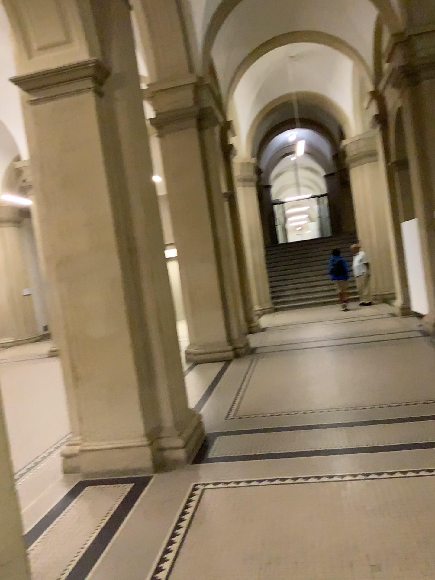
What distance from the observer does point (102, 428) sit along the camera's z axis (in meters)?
3.88

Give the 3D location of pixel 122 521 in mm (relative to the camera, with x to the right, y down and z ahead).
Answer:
(-613, 1487, 3076)

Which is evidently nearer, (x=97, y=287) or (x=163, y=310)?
(x=97, y=287)

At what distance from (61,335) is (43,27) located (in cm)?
240

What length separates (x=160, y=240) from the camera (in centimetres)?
424

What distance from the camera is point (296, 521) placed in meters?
2.77

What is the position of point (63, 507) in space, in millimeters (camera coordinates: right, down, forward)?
(-1091, 1543, 3391)

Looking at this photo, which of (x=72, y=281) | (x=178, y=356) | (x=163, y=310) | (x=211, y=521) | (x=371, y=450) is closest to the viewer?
(x=211, y=521)

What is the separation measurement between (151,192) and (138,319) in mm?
1081

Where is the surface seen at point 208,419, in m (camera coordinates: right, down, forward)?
(-0.10, 1.33, 4.89)

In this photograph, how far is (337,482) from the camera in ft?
10.4

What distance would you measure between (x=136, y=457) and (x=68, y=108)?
9.20ft

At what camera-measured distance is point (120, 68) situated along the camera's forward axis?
13.0 ft

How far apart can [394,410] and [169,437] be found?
2.05 m

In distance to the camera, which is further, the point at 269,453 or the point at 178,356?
the point at 178,356

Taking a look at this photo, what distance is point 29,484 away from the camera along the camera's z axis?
12.4ft

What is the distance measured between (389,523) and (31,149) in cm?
362

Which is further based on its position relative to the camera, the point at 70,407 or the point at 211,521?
the point at 70,407

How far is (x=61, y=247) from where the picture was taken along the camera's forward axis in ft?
12.7

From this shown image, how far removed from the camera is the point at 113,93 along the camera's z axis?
12.7ft

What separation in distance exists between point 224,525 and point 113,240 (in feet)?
7.23

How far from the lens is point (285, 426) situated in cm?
445

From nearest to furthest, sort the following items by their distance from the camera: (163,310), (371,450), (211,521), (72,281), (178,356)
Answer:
1. (211,521)
2. (371,450)
3. (72,281)
4. (163,310)
5. (178,356)
